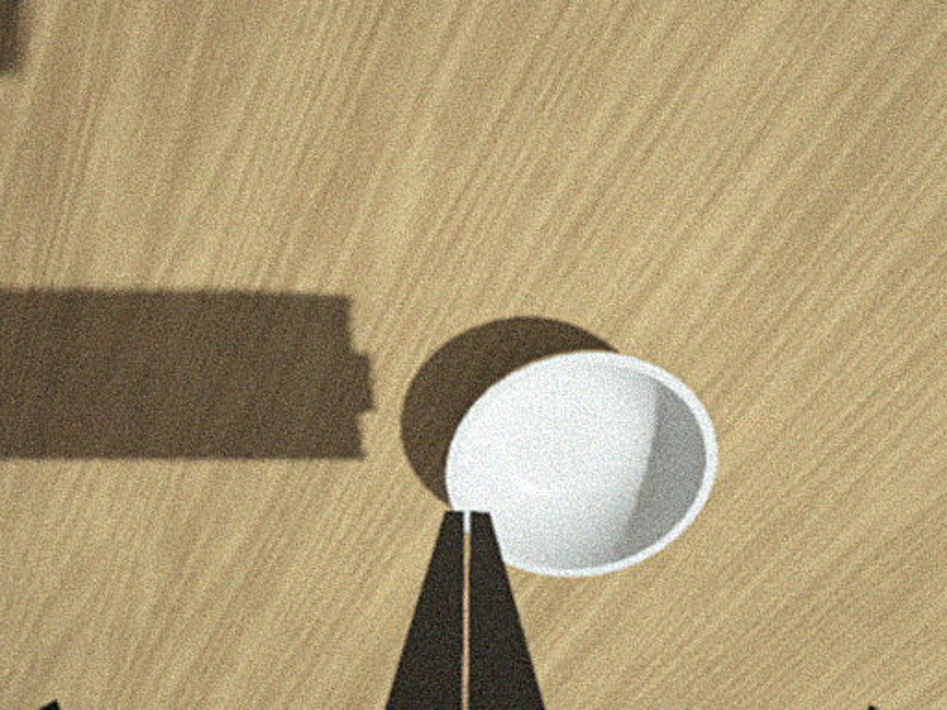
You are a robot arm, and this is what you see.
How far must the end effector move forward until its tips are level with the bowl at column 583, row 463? 0.060m or so.
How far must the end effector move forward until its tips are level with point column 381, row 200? 0.064m or so.
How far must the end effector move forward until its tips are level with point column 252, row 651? 0.060m or so.
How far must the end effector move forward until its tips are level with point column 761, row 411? 0.065m or so.
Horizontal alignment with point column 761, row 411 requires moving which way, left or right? It's right for point column 761, row 411.
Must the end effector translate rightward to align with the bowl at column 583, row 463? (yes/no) yes
